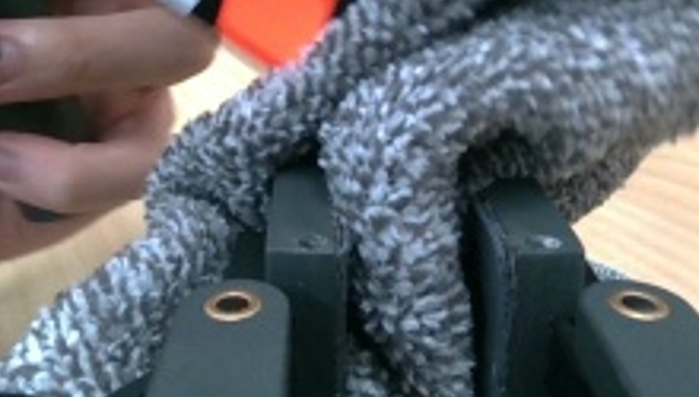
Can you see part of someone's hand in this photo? Yes, on the left.
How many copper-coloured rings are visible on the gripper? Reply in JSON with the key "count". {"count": 2}
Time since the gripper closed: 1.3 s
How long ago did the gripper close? 1.3 s ago
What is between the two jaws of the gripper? A fluffy grey cloth.
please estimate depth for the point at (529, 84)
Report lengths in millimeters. 93 millimeters
